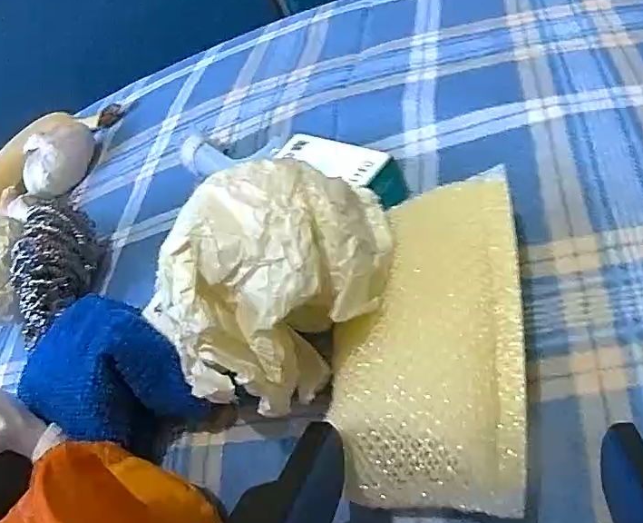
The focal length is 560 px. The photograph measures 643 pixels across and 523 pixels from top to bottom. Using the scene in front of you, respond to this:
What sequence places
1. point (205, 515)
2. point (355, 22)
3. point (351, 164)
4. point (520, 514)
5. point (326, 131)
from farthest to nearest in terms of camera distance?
point (355, 22) → point (326, 131) → point (351, 164) → point (205, 515) → point (520, 514)

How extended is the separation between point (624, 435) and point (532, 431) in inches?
1.25

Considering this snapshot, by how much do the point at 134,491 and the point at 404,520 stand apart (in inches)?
2.66

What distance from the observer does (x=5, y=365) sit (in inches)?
9.96

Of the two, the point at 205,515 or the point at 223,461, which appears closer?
the point at 205,515

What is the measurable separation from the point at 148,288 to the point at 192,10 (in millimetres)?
432

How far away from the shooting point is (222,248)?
0.121 meters

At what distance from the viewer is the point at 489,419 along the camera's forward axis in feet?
0.368

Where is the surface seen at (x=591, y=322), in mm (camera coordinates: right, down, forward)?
(70, 16, 132)

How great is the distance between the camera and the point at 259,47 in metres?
0.335

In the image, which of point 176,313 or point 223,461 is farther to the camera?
point 223,461

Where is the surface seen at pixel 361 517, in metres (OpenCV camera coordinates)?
(0.007, 0.063, 0.129)

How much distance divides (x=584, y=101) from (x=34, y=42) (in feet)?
1.894

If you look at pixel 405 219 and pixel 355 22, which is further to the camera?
pixel 355 22

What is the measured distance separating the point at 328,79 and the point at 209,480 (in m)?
0.193

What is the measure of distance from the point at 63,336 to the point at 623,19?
262 mm

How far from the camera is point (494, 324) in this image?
0.403 feet

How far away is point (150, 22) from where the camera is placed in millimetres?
550

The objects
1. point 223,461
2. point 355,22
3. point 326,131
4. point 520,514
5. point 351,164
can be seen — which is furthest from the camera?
point 355,22

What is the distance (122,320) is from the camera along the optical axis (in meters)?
0.164

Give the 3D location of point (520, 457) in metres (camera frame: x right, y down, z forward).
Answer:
(0.041, 0.042, 0.108)

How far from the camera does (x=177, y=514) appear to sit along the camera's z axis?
12.3cm

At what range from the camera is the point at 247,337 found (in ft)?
0.397
